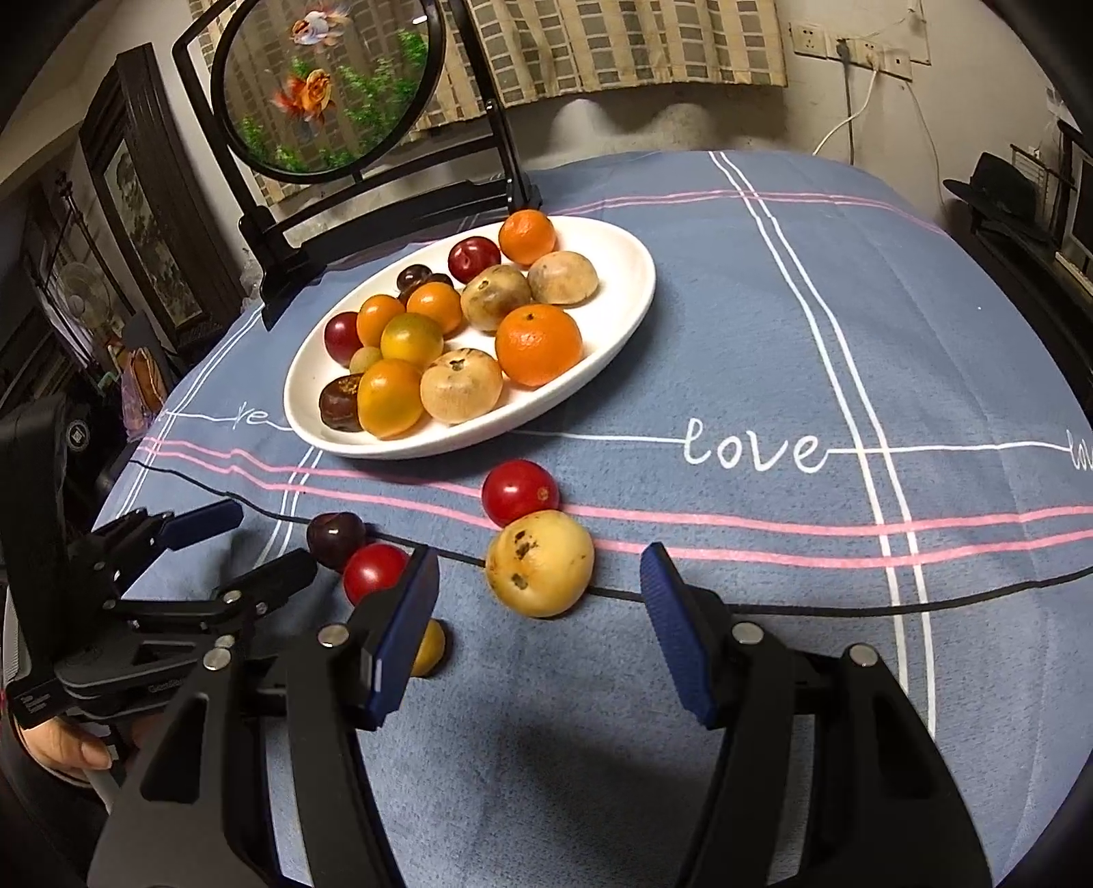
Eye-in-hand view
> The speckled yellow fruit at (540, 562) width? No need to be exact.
34 mm
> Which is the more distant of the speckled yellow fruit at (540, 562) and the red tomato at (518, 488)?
the red tomato
